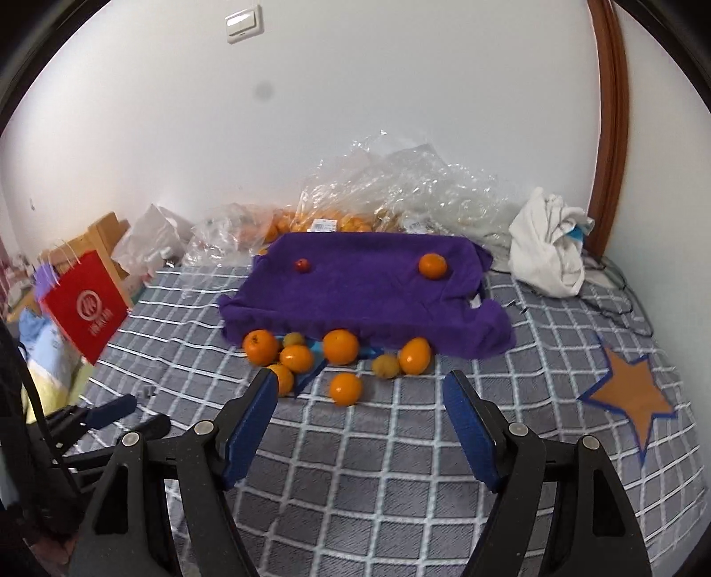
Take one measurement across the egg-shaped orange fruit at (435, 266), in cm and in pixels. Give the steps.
True size ≈ 4.3 cm
Edges: (418, 263), (447, 269)
Size in the image = √((447 - 418)² + (269 - 263)²) = 30 px
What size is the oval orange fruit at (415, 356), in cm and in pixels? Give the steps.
True size ≈ 3.5 cm
Edges: (408, 342), (423, 372)
Size in the image = √((423 - 408)² + (372 - 342)²) = 34 px
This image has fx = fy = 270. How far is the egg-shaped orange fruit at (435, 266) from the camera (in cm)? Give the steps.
Distance from the camera = focal length · true size / size in the image = 270 · 4.3 / 30 = 38.7 cm
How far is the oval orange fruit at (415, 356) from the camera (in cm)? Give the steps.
Distance from the camera = focal length · true size / size in the image = 270 · 3.5 / 34 = 27.8 cm
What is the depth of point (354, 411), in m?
0.252
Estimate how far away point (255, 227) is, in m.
0.508
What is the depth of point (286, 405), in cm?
26.1
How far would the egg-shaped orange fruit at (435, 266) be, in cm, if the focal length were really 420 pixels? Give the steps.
Distance from the camera = focal length · true size / size in the image = 420 · 4.3 / 30 = 60.2 cm
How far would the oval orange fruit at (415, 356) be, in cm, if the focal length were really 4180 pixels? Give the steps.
Distance from the camera = focal length · true size / size in the image = 4180 · 3.5 / 34 = 430.3 cm
